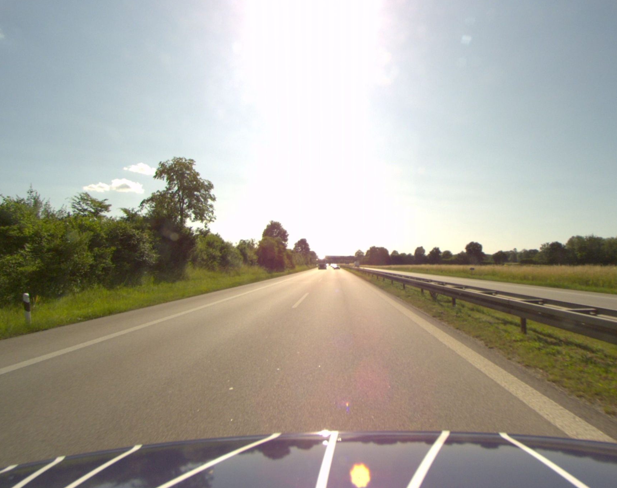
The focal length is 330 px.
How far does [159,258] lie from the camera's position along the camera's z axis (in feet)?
82.7

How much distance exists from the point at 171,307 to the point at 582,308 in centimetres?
1609

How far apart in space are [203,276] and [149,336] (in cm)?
2230

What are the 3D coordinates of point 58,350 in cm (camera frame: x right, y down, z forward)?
(-527, 228, 728)

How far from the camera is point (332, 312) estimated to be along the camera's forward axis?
10969 millimetres

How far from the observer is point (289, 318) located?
401 inches

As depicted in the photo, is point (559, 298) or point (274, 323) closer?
point (274, 323)

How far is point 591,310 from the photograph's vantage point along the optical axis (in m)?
10.3

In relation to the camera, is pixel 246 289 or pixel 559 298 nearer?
pixel 559 298

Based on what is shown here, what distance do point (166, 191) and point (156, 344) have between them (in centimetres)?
2883

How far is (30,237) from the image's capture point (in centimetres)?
1495

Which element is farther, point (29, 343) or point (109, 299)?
point (109, 299)

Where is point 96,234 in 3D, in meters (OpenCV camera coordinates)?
(-11.37, -0.41, 18.87)

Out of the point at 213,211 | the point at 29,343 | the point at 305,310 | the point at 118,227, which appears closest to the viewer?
the point at 29,343

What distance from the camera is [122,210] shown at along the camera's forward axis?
32.0 m

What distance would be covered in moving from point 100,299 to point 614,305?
2223 centimetres

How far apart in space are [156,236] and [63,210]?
18.0 feet

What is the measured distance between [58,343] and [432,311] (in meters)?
9.89

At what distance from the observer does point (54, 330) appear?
961cm

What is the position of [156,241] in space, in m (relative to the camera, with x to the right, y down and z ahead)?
(-10.79, -0.06, 24.51)

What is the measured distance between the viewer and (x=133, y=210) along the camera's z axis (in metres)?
32.4

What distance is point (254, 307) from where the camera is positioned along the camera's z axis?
13.1 m

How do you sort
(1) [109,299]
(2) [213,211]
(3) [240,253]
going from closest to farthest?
(1) [109,299] → (2) [213,211] → (3) [240,253]
